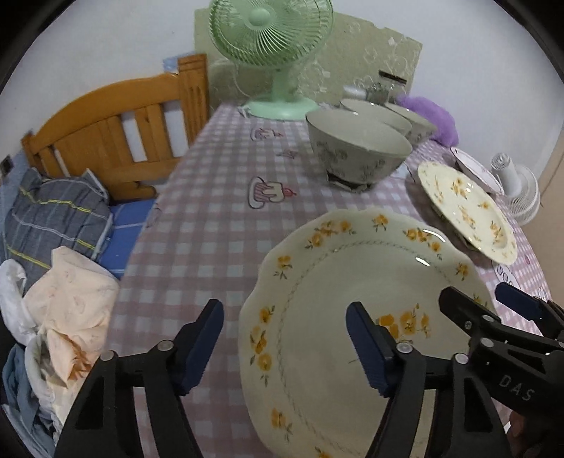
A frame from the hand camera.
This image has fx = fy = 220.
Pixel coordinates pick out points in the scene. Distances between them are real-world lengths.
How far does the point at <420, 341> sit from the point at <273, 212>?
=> about 17.7 centimeters
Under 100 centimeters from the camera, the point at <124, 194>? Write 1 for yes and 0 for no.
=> 1
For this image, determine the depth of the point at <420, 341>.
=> about 13.4 centimeters
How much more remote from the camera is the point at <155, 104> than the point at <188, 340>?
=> about 35.0 centimeters
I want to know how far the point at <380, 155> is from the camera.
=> about 17.3 centimeters
